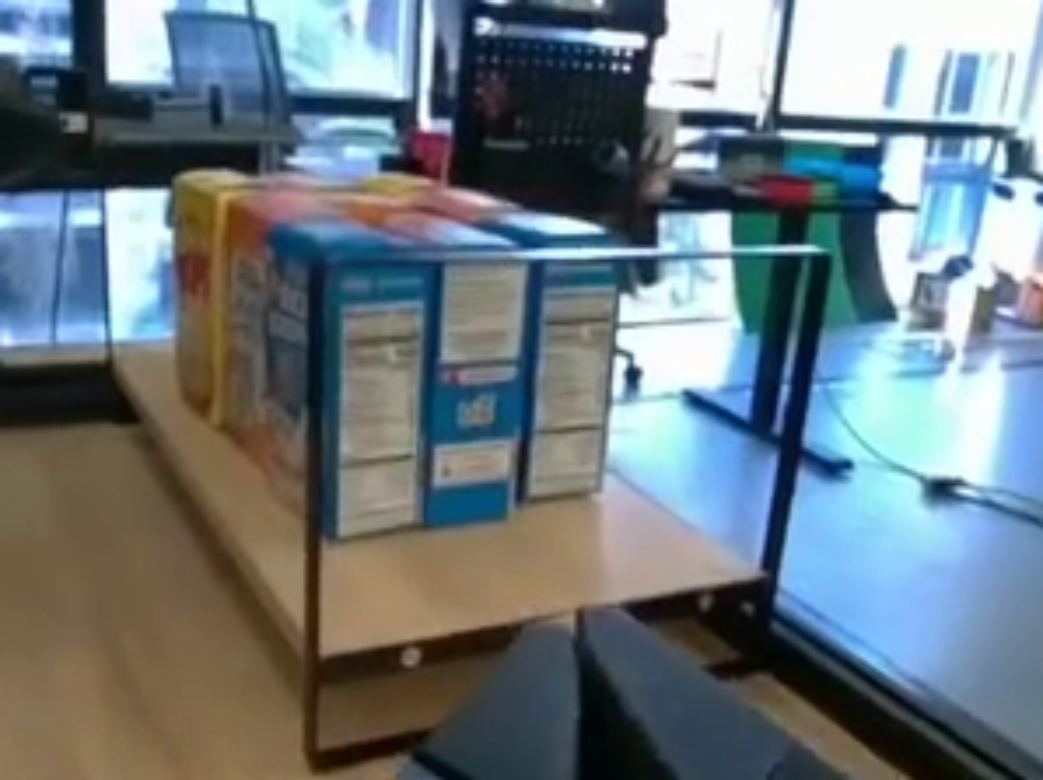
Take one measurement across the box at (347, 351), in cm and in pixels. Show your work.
Actual size ≈ 12.7 cm
Edge pixels: (340, 537), (353, 226)
Size in the image = √((353 − 340)² + (537 − 226)²) = 311 px
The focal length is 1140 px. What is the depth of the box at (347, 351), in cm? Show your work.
Distance = focal length × actual size ÷ size in the image = 1140 × 12.7 ÷ 311 = 46.6 cm
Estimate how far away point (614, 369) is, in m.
0.522
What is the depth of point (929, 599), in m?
2.571
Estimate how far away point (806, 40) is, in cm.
441.5
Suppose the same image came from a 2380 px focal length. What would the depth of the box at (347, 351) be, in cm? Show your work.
Distance = focal length × actual size ÷ size in the image = 2380 × 12.7 ÷ 311 = 97.2 cm
